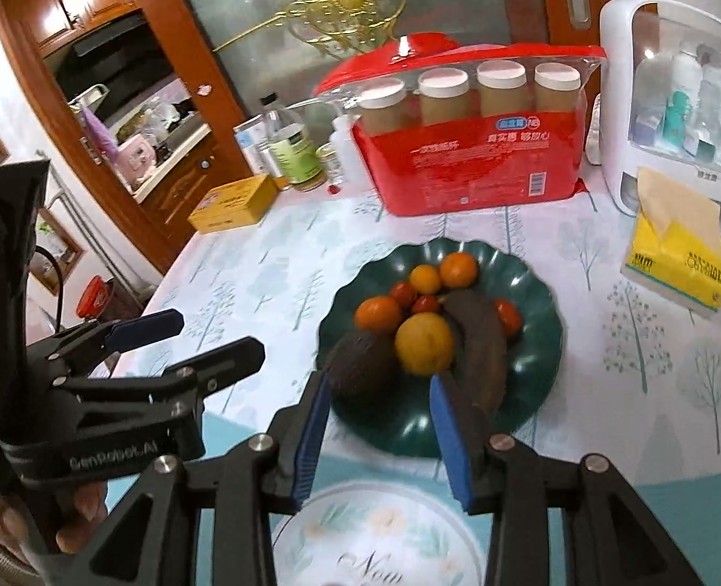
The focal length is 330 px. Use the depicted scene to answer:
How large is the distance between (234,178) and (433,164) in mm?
1580

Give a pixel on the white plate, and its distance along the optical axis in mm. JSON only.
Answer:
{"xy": [431, 526], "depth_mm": 216}

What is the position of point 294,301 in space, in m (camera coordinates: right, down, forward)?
(-0.087, 0.011, 0.426)

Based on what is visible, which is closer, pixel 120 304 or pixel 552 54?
pixel 552 54

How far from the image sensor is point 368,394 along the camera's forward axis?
0.929 feet

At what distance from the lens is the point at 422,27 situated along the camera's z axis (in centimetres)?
39.1

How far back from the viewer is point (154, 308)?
54.8 cm

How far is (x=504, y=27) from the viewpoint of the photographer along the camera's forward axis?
0.361m

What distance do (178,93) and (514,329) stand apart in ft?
7.969

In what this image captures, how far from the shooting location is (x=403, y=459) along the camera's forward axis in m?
0.262

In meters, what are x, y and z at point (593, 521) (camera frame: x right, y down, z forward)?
(0.048, 0.049, 0.043)

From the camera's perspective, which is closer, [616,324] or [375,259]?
[616,324]

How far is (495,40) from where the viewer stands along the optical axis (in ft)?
1.263

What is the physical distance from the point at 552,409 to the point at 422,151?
0.302 metres

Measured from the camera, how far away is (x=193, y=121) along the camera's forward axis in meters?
1.409

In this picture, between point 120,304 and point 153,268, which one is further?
point 153,268

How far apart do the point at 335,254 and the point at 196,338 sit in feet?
0.808

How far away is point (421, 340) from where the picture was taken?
267mm
